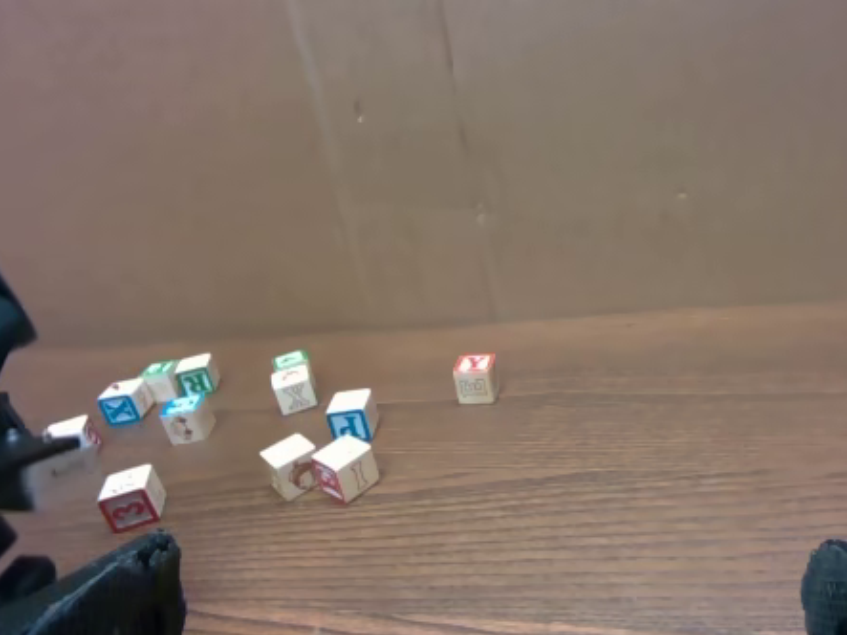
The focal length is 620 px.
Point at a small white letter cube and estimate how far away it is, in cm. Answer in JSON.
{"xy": [287, 458], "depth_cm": 42.5}
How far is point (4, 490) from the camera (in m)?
0.29
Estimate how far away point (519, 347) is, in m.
0.59
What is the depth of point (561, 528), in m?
0.36
